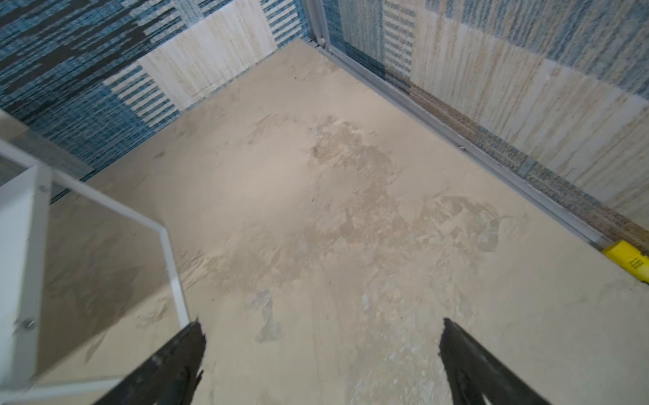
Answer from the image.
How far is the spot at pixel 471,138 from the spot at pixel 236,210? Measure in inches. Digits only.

14.5

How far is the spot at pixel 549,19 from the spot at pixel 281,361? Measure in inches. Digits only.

15.6

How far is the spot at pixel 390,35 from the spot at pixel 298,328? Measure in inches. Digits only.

16.9

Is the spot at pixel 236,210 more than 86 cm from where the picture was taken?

no

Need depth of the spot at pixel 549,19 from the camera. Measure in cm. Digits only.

21.5

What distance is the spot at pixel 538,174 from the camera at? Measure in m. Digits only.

0.306

